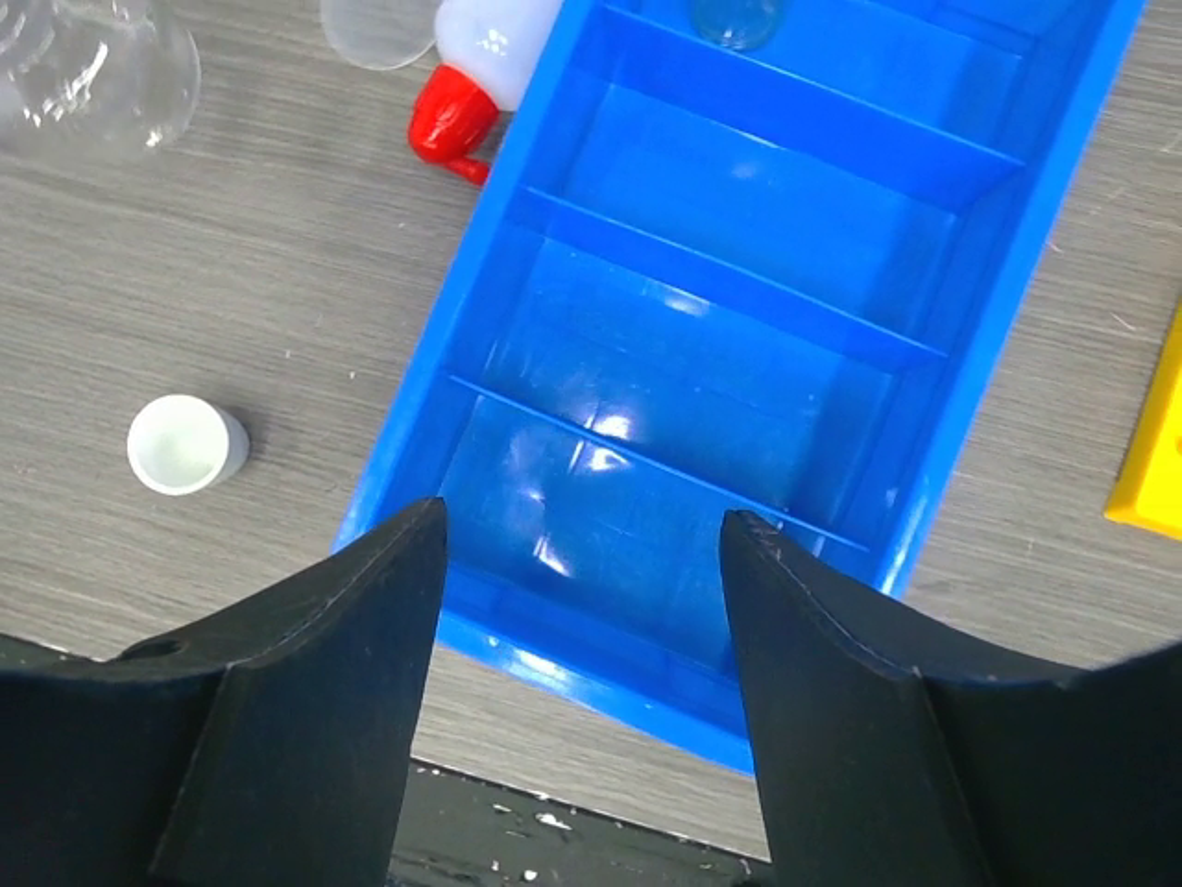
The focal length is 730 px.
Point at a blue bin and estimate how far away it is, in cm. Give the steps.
Pixel: (741, 272)
Opposite edges: (485, 192), (978, 402)
Apparent span = √((978 − 485)² + (402 − 192)²) = 536 px
Physical span ≈ 19.5 cm
Depth = focal length × physical span ÷ apparent span = 730 × 19.5 ÷ 536 = 26.6 cm
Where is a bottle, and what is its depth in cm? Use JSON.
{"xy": [490, 41], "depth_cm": 30.6}
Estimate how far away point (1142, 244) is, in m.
0.338
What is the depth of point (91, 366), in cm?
36.4
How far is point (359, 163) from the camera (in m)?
0.359
